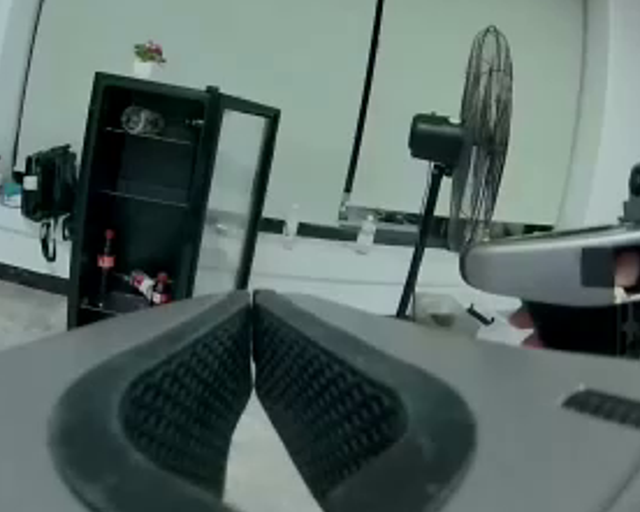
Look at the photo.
### How far is the fridge at (x=156, y=207) from me, looking through this camera?
Options: 6.9 feet | 11.5 feet | 4.2 feet
4.2 feet

### Which is the closer of the two, the point at (x=168, y=174) or the point at (x=423, y=40)?
Options: the point at (x=168, y=174) | the point at (x=423, y=40)
the point at (x=168, y=174)

### Let me check the distance from the point at (x=423, y=40) to the fridge at (x=156, y=207).
Options: 5.4 feet | 0.7 feet | 2.8 feet | 1.4 feet
5.4 feet

### Range to the point at (x=263, y=436)?
Options: 2.3 feet | 3.8 feet
3.8 feet

### Tell me how far into the scene the point at (x=119, y=128) sits, measured from the camera.
Options: 3.1 feet | 0.9 feet | 0.5 feet | 1.7 feet
3.1 feet

### Which is closest to the camera between the point at (x=277, y=93) and the point at (x=534, y=70)?
Options: the point at (x=534, y=70) | the point at (x=277, y=93)
the point at (x=277, y=93)

### What depth would a depth sensor at the camera report for the point at (x=124, y=302)?
Options: 4.0 feet | 2.1 feet
4.0 feet

